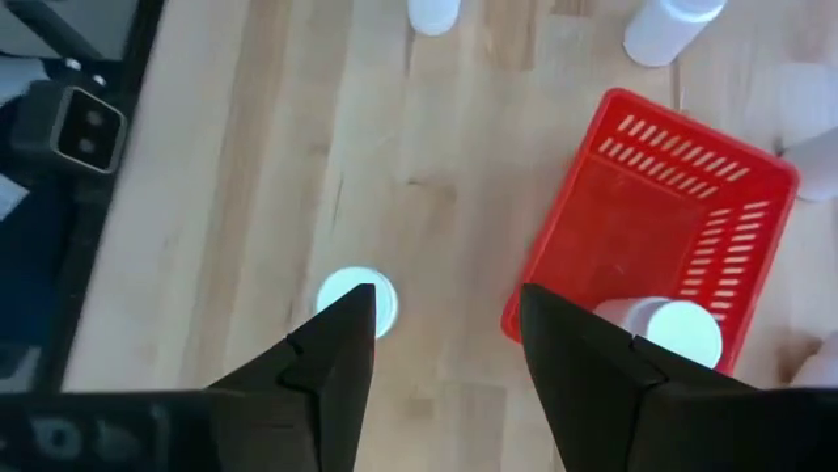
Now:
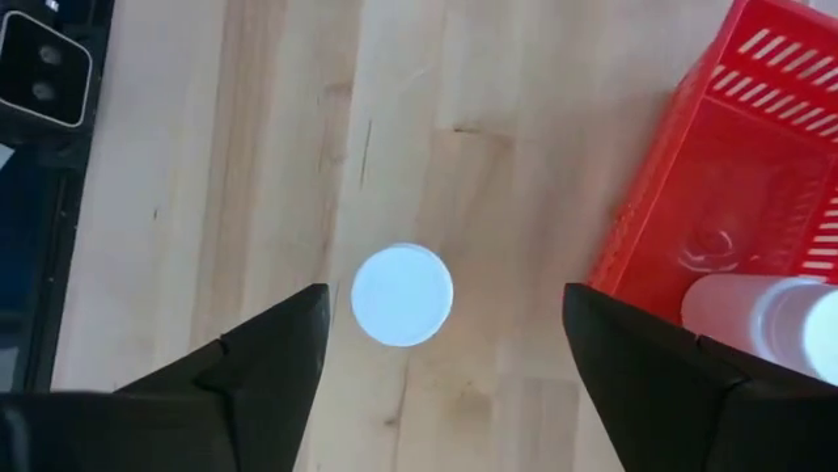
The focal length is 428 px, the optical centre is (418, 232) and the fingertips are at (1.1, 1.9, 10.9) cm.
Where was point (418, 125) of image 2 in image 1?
[381, 178]
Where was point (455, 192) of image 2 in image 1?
[407, 231]
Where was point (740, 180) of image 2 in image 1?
[626, 221]
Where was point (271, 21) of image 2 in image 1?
[267, 95]
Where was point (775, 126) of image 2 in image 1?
[657, 184]
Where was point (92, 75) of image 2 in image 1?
[122, 131]
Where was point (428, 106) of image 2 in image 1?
[390, 164]
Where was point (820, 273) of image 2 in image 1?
[691, 297]
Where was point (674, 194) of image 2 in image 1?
[571, 232]
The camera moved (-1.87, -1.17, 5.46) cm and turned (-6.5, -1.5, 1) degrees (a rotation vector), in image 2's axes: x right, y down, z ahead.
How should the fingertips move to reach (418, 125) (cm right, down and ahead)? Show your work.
In image 1: (381, 178)
Lens distortion: small
Corrected for the turn = (381, 178) rotated by (6.5, 1.5, -1) degrees = (390, 128)
Parallax in x = 390 - 418 = -28 px
Pixels from centre = 390 - 418 = -28 px
Depth = (focal length * move right - pixels from centre * move ahead) / parallax = (428 * (-1.87) - (-28) * 5.46) / (-28) = (-800.36 - (-152.88)) / (-28) = -647.48 / (-28) = 23.1 cm
Right of the camera = (x - centre x) * depth / focal length = (418 - 418) * 23.1 / 428 = 0.0 cm
Down from the camera = (y - centre y) * depth / focal length = (125 - 232) * 23.1 / 428 = -5.8 cm
From the fingertips = (right, down, depth) - fingertips = (0.0, -5.8, 23.1) - (1.1, 1.9, 10.9) = (-1.1, -7.7, 12.2) cm
Would the fingertips close on that exact spot? no
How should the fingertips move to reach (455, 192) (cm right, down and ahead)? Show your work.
In image 1: (407, 231)
Lens distortion: small
Corrected for the turn = (407, 231) rotated by (6.5, 1.5, -1) degrees = (418, 182)
Parallax in x = 418 - 455 = -37 px
Pixels from centre = 418 - 418 = 0 px
Depth = (focal length * move right - pixels from centre * move ahead) / parallax = (428 * (-1.87) - 0 * 5.46) / (-37) = (-800.36 - 0) / (-37) = -800.36 / (-37) = 21.6 cm
Right of the camera = (x - centre x) * depth / focal length = (455 - 418) * 21.6 / 428 = 1.9 cm
Down from the camera = (y - centre y) * depth / focal length = (192 - 232) * 21.6 / 428 = -2.0 cm
From the fingertips = (right, down, depth) - fingertips = (1.9, -2.0, 21.6) - (1.1, 1.9, 10.9) = (0.8, -3.9, 10.7) cm
Would the fingertips close on that exact spot? no
